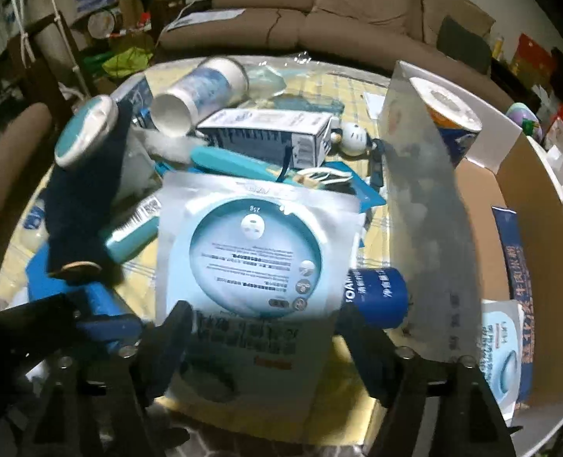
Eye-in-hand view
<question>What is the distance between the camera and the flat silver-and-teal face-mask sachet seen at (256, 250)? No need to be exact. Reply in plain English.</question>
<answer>Measured from the camera, the flat silver-and-teal face-mask sachet seen at (256, 250) is 13 cm away.</answer>
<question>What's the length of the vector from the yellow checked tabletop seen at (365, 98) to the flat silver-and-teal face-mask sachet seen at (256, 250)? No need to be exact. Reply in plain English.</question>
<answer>The actual distance between the yellow checked tabletop seen at (365, 98) and the flat silver-and-teal face-mask sachet seen at (256, 250) is close to 36 cm.</answer>
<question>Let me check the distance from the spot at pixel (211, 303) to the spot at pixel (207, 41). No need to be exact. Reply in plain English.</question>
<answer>Measured point to point, the spot at pixel (211, 303) and the spot at pixel (207, 41) are 103 cm apart.</answer>
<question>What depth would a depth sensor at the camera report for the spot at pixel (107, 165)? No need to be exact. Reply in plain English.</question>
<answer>The spot at pixel (107, 165) appears at a camera distance of 15 cm.</answer>
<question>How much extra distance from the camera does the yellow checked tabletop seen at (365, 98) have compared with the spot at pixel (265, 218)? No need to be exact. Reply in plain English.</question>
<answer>From the camera, the yellow checked tabletop seen at (365, 98) is more distant than the spot at pixel (265, 218) by 22 cm.</answer>
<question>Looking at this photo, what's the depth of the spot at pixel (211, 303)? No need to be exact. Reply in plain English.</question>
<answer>The distance from the camera to the spot at pixel (211, 303) is 13 cm.</answer>
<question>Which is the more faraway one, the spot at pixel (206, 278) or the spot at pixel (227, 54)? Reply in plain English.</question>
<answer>Looking at the spot at pixel (206, 278) and the spot at pixel (227, 54), the one further back is the spot at pixel (227, 54).</answer>
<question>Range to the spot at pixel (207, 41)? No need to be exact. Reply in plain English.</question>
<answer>The z-distance from the camera to the spot at pixel (207, 41) is 72 cm.</answer>
